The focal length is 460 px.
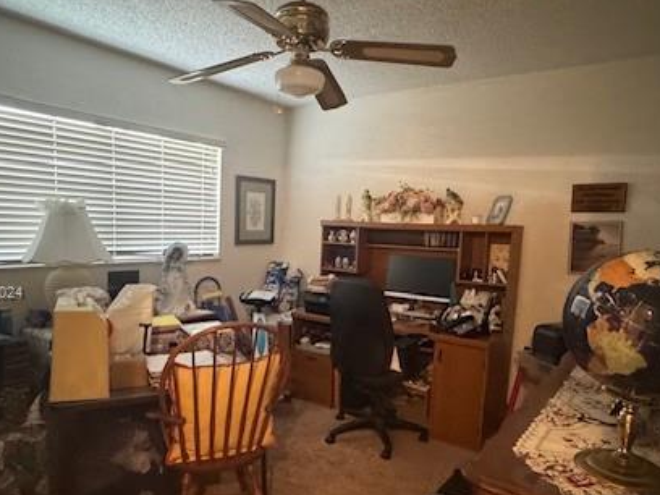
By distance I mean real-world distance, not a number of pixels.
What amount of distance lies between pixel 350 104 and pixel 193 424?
2924mm

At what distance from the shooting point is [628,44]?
2602 mm

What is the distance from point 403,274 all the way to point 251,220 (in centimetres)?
139

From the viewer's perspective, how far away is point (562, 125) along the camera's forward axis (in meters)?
2.99

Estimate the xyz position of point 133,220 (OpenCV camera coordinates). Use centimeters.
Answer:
(-136, -17, 316)

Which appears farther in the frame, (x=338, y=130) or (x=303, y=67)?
(x=338, y=130)

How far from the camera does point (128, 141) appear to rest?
3.10 metres

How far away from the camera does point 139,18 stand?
2.46 meters

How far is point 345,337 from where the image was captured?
2693mm

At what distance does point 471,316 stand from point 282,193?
2.07m

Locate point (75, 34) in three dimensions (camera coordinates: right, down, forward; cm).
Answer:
(-146, -120, 271)

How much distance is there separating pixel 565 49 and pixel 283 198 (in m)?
2.40

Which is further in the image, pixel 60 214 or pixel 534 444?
pixel 60 214

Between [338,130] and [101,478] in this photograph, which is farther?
[338,130]

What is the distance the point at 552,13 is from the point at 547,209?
1.18 m

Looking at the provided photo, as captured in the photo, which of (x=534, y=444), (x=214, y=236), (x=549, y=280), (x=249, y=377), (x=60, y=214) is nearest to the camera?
(x=534, y=444)

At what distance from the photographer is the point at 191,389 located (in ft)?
5.14

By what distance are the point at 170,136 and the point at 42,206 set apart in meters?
1.06

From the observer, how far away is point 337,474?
7.88 feet

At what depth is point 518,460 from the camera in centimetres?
103

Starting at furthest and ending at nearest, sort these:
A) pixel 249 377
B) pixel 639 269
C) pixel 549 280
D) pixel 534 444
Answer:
1. pixel 549 280
2. pixel 249 377
3. pixel 534 444
4. pixel 639 269

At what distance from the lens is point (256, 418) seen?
1.71 metres

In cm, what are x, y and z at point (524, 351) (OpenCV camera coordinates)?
(120, 66, 281)
